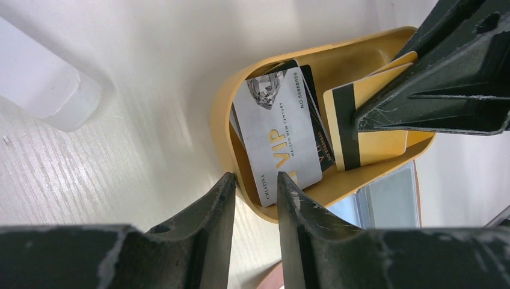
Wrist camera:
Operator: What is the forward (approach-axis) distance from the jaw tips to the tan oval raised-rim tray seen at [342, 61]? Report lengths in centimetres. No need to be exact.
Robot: About 10 cm.
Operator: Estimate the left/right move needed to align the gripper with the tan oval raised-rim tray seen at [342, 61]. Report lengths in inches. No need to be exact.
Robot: Right 3 in.
